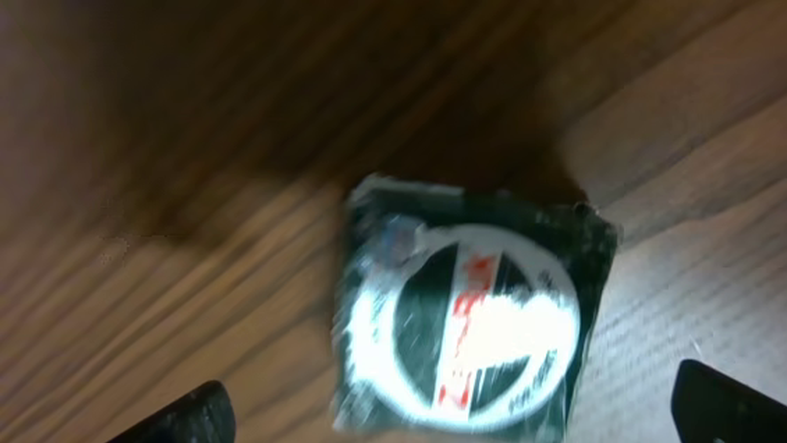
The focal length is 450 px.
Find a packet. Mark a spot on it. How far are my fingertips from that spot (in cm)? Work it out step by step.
Where the fingertips would meet: pixel (440, 414), depth ≈ 9.5 cm
Packet: pixel (475, 277), depth ≈ 10.4 cm
Forward = object depth - fingertip depth = 10.4 - 9.5 = 0.9 cm
Right of the fingertips ≈ 0.8 cm
Down from the fingertips ≈ -2.8 cm
Distance = √(forward² + right² + down²) = √(0.9² + 0.8² + (-2.8)²) = 3.0 cm
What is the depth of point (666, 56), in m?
0.11
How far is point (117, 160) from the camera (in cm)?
12.0
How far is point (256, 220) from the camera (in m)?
0.12
